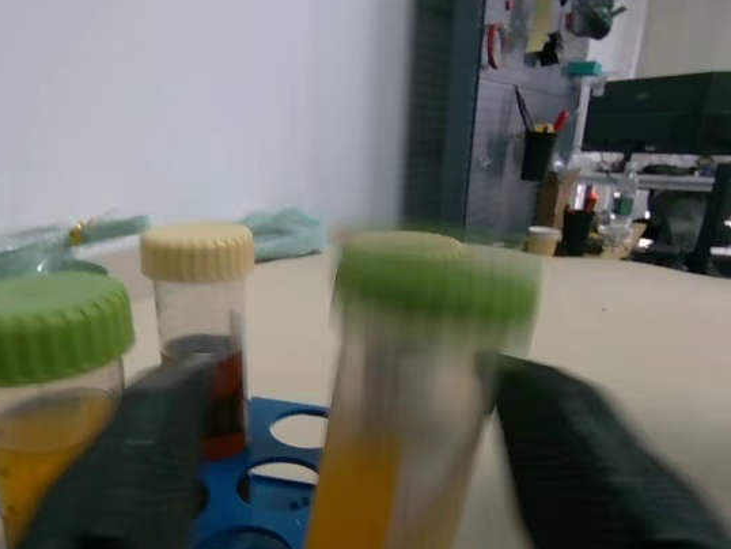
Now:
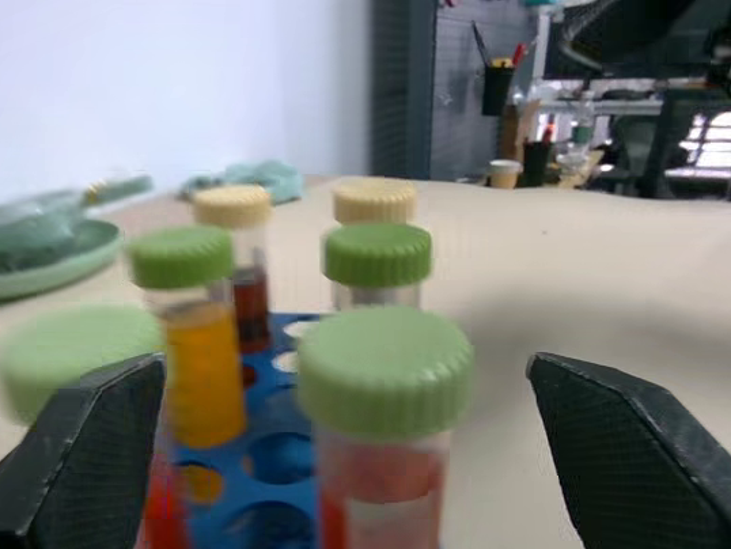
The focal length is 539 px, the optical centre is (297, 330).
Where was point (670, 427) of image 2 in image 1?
on the gripper
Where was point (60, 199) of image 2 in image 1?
[41, 234]
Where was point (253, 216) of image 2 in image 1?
[220, 272]
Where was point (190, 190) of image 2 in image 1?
hidden
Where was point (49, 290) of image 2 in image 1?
hidden
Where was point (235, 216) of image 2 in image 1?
[192, 270]
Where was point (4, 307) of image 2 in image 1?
out of view
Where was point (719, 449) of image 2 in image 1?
on the gripper
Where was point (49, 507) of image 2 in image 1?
on the gripper
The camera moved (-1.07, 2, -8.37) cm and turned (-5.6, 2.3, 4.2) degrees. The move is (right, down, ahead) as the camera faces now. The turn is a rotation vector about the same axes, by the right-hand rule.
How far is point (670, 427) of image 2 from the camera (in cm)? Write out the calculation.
Same point in image 1: it moves with the camera, so can't triangulate
Estimated depth ~ 6.7 cm
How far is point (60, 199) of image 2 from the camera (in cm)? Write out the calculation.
Same point in image 1: (41, 234)
Lens distortion: small
Without the rotation = (41, 234) rotated by (5.6, -2.3, -4.2) degrees = (0, 197)
Parallax in x = 0 - 60 = -60 px
Pixels from centre = 0 - 297 = -297 px
Depth = (focal length * move right - pixels from centre * move ahead) / parallax = (539 * (-1.07) - (-297) * (-8.37)) / (-60) = (-576.73 - 2485.89) / (-60) = -3062.62 / (-60) = 51.0 cm
